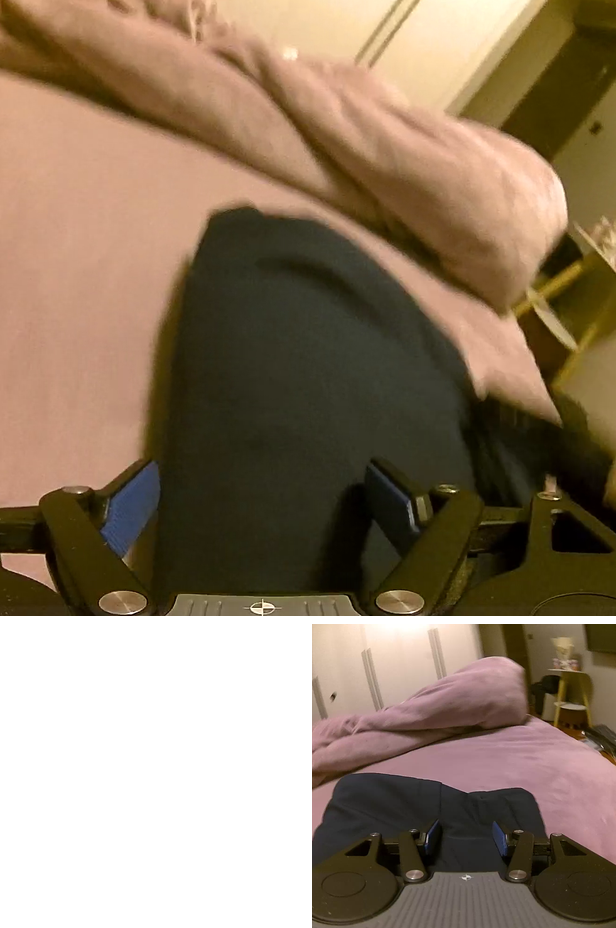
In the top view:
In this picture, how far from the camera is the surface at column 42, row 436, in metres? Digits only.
0.208

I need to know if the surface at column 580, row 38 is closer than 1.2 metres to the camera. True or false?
False

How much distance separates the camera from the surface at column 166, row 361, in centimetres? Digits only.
29.6

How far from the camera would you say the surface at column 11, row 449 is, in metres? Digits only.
0.191

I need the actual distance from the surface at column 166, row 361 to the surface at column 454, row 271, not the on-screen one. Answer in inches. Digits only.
21.4

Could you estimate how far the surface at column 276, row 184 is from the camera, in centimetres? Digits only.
63.7

